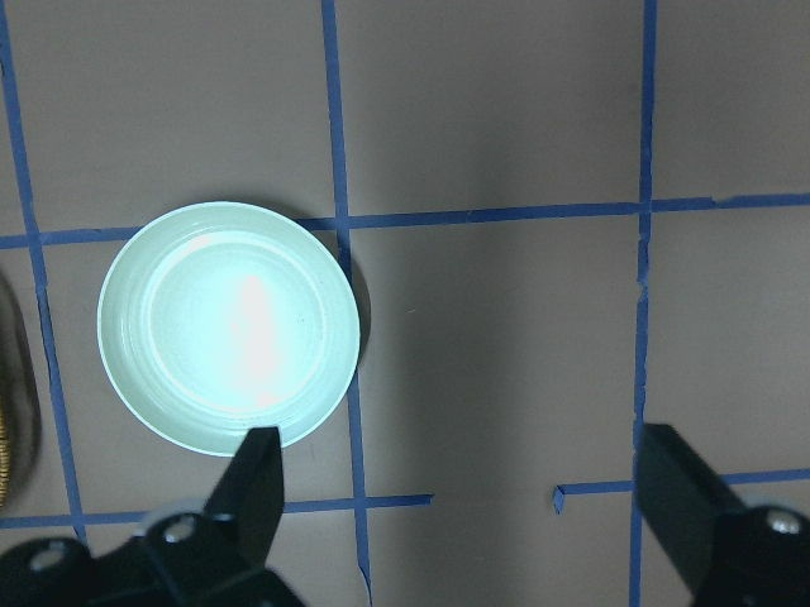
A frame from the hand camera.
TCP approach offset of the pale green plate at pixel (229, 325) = 30.0 cm
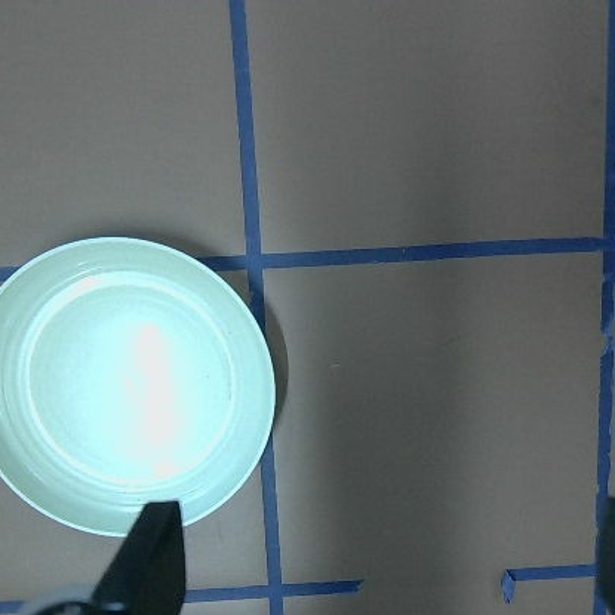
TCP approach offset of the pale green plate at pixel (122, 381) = 29.9 cm
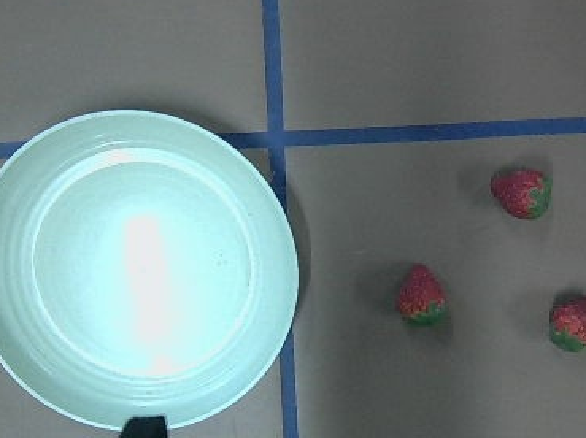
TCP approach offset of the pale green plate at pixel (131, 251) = 30.1 cm
